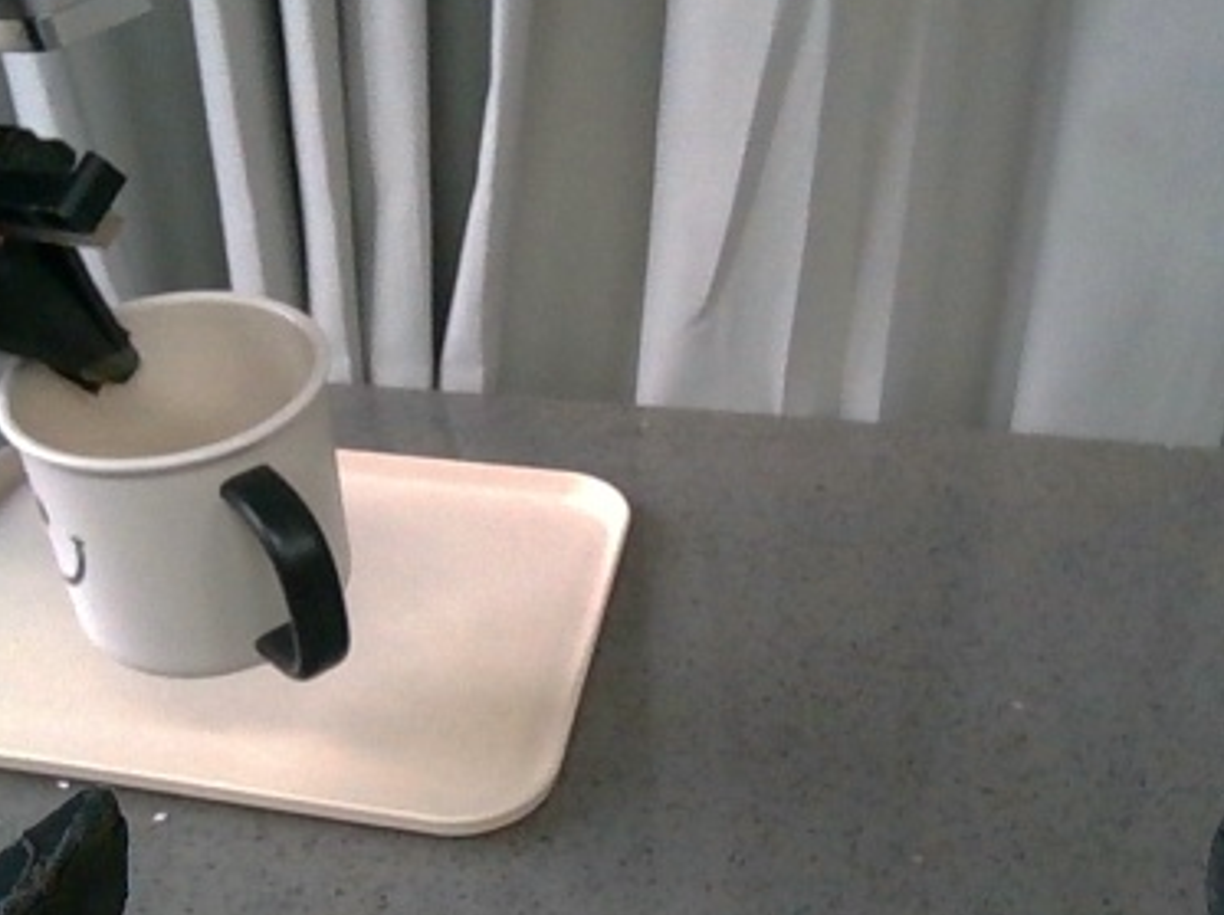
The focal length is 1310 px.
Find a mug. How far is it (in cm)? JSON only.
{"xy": [185, 483], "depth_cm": 36.9}
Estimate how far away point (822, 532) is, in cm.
57.9
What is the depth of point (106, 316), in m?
0.396
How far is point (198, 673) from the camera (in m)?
0.422
